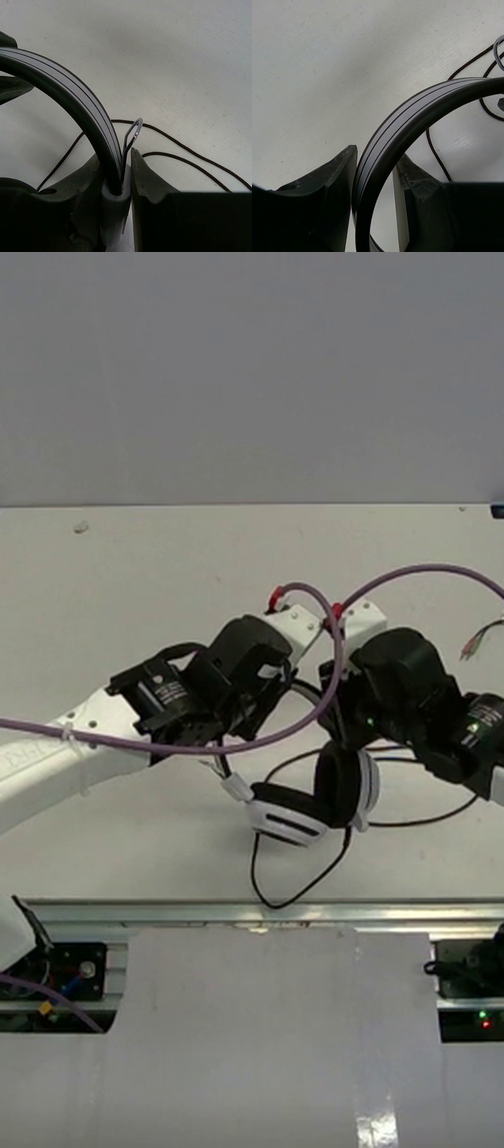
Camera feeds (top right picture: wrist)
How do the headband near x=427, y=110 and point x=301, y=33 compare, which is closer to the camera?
headband near x=427, y=110

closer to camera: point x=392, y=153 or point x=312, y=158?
point x=392, y=153

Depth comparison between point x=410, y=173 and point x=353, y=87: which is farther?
point x=353, y=87

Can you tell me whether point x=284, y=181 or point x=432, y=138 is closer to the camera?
point x=432, y=138

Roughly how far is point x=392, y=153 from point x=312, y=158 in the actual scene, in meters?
0.294

